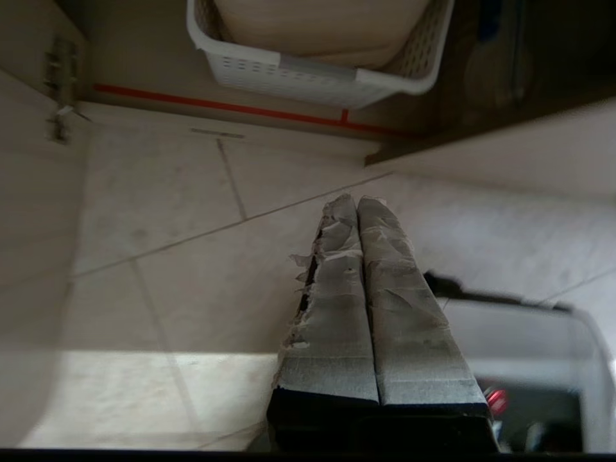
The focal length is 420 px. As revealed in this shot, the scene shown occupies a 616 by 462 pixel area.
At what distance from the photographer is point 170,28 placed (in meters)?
0.564

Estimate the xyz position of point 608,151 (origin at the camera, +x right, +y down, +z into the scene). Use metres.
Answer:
(0.264, -0.070, 0.354)

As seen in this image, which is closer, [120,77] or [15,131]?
[15,131]

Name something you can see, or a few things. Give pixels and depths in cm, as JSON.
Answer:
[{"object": "floor tiles", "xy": [167, 385], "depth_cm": 67.0}]

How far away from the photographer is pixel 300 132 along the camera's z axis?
57.6cm

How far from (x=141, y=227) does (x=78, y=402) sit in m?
0.289

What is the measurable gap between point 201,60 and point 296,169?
0.216 meters

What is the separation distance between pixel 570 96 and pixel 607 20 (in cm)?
32.5

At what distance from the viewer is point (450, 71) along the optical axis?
0.544 metres

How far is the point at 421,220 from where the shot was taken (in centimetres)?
73.8

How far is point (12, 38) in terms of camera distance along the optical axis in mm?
366

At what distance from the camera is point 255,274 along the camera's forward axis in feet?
2.254

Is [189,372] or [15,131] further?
[189,372]

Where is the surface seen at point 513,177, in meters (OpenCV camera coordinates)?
(0.305, -0.079, 0.606)

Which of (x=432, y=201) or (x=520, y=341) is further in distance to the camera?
(x=432, y=201)

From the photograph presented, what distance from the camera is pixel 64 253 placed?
0.543m

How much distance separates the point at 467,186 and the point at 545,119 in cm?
49.4

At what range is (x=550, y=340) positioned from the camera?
1.708 feet
